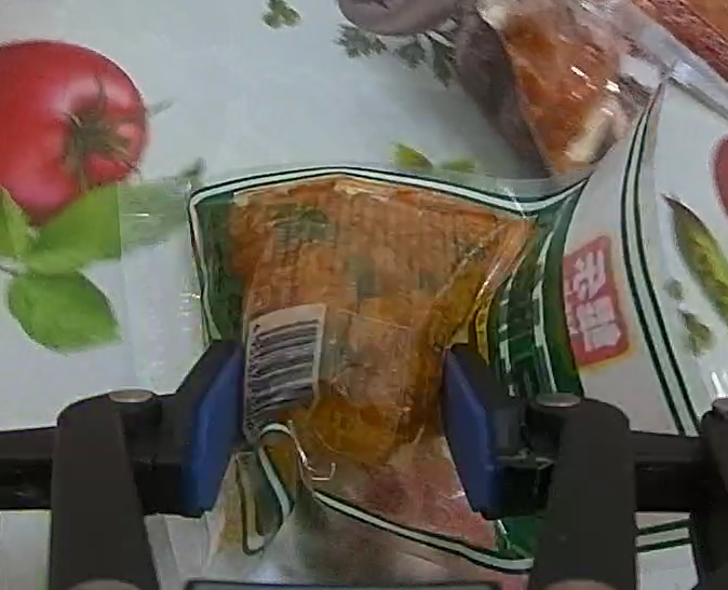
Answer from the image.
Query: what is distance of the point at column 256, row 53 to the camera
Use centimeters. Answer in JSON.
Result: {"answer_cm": 24.2}
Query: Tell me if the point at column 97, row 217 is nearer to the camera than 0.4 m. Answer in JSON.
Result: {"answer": true}
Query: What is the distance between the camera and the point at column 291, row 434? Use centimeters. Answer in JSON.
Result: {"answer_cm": 15.6}
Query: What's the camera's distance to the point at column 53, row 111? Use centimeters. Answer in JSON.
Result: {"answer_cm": 21.3}
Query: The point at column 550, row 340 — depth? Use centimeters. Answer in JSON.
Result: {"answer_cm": 14.3}
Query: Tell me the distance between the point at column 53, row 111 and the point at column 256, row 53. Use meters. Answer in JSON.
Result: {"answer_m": 0.067}
